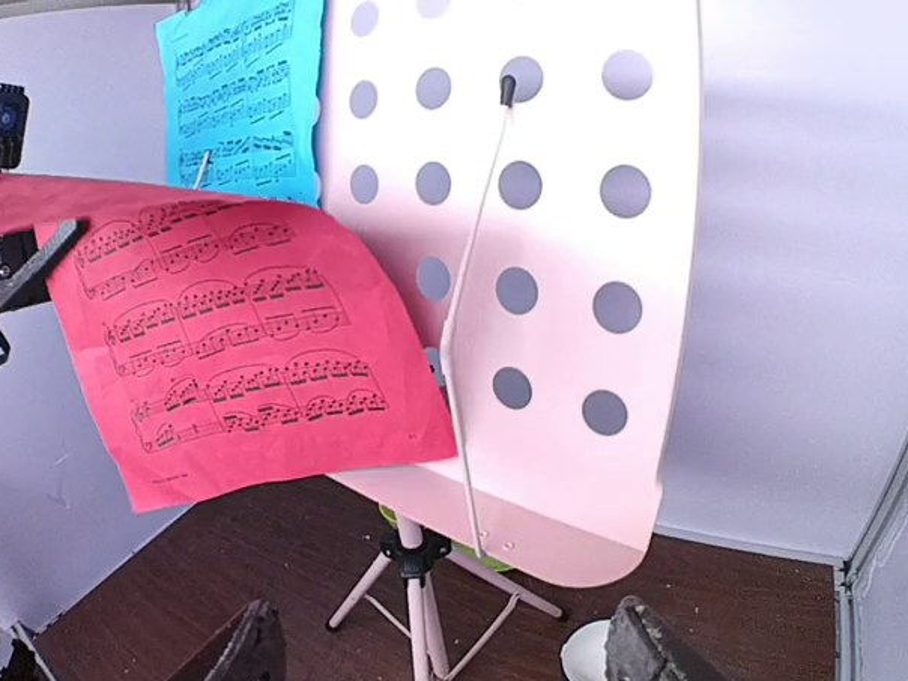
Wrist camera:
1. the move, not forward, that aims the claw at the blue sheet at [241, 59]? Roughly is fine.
122mm to the left, 150mm up
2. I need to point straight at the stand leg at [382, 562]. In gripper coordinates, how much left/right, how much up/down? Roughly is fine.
53mm to the left, 280mm down
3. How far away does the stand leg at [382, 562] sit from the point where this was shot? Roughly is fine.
Approx. 463mm
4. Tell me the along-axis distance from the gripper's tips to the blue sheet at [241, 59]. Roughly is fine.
Approx. 252mm
